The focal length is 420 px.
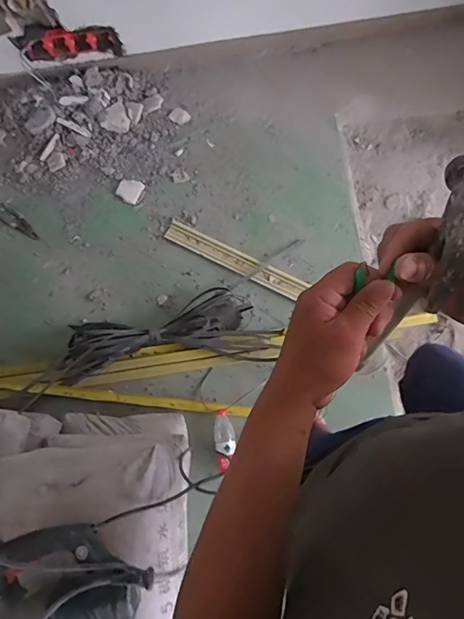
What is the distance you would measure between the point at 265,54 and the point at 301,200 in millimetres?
616

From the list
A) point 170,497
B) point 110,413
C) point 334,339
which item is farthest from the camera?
point 110,413

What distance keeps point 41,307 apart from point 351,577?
1.343 meters

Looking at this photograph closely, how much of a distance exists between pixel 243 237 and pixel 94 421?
0.773 m

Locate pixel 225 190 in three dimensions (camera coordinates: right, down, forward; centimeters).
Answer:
(-2.4, -43.6, 150.4)

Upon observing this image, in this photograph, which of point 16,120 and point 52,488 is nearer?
point 52,488

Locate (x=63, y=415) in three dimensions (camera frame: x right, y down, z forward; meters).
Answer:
(-0.533, 0.334, 1.326)

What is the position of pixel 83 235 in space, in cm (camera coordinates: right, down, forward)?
(-53.7, -26.9, 149.9)

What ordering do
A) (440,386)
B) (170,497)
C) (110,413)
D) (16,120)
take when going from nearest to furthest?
1. (440,386)
2. (170,497)
3. (110,413)
4. (16,120)

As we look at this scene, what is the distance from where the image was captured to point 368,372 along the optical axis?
1.361 metres

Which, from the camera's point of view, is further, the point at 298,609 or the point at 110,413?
the point at 110,413

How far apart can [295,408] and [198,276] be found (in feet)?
3.754

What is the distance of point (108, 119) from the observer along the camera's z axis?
5.092 ft

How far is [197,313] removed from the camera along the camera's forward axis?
1.368m

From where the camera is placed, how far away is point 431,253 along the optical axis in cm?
33.3

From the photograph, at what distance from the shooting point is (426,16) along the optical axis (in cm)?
150.7

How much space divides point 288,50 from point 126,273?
1061 millimetres

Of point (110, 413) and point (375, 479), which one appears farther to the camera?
point (110, 413)

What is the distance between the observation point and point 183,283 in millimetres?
1452

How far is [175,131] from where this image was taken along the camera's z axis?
1569mm

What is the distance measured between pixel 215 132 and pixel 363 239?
0.718 metres

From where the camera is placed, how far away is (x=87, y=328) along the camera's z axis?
1.388 metres

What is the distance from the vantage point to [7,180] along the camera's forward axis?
1.539 metres
